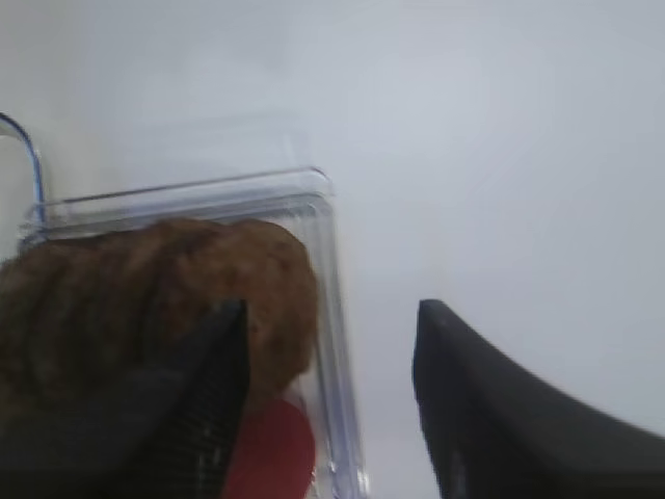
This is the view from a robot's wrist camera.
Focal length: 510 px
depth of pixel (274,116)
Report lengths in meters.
Depth: 0.263 m.
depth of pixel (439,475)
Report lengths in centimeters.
Maybe 10.3 cm.
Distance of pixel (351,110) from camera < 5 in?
no
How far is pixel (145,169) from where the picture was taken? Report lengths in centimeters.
26.1 cm.
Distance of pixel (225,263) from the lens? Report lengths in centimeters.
The camera is 22.1 cm from pixel (225,263).
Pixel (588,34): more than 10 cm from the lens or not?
yes
